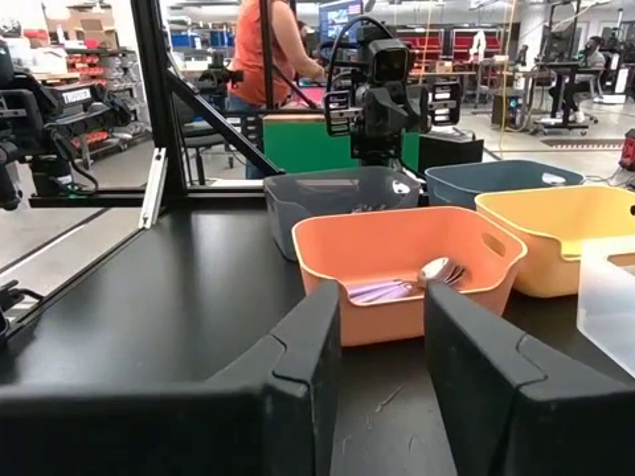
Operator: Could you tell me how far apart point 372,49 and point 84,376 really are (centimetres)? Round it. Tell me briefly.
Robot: About 49 cm apart.
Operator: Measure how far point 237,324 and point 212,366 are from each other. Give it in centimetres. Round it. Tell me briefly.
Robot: Estimated: 6 cm.
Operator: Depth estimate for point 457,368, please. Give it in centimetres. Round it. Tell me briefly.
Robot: 8 cm from the camera.
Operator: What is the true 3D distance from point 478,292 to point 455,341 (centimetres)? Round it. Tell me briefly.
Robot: ~31 cm
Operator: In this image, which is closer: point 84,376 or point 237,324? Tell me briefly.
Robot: That's point 84,376.
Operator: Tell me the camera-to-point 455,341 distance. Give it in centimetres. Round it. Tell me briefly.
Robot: Around 8 cm.
